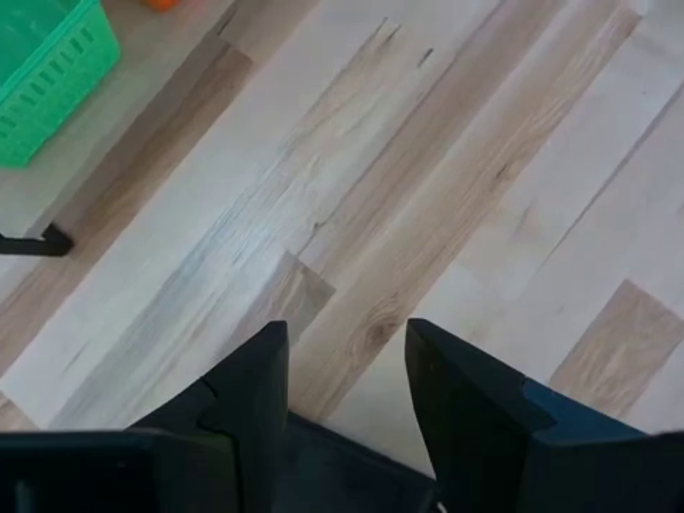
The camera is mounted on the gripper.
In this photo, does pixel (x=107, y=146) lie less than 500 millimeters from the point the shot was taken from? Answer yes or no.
Yes.

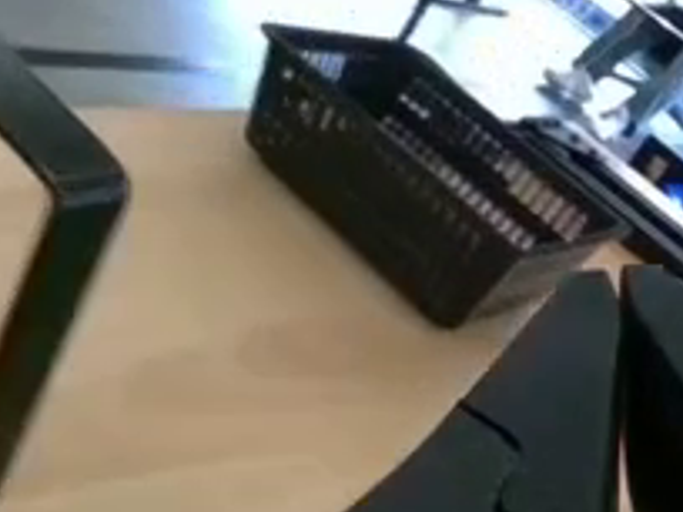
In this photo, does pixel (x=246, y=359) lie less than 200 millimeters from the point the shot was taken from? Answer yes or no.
No.

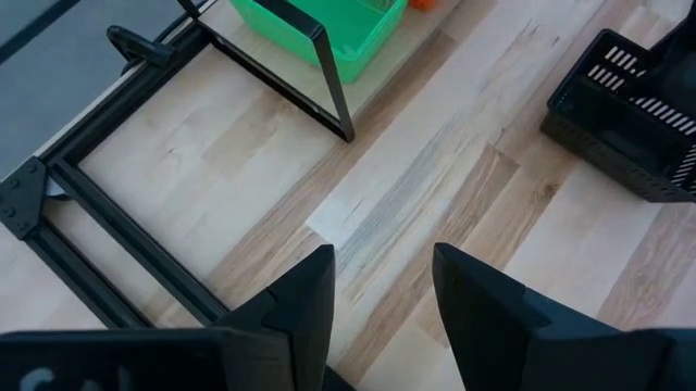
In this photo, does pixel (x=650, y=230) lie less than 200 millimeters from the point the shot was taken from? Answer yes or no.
No.

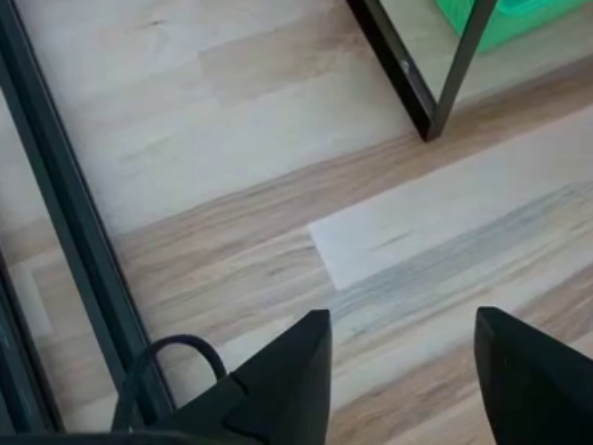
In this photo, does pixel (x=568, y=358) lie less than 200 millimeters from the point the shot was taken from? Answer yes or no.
Yes.

